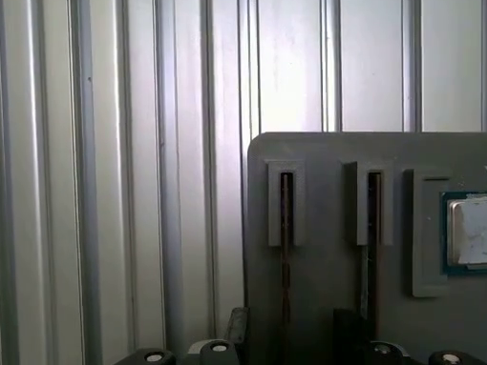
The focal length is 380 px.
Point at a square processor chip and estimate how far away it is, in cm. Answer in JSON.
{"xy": [480, 241], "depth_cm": 16.5}
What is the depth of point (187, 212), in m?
0.181
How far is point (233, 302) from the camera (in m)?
0.183
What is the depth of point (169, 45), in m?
0.178
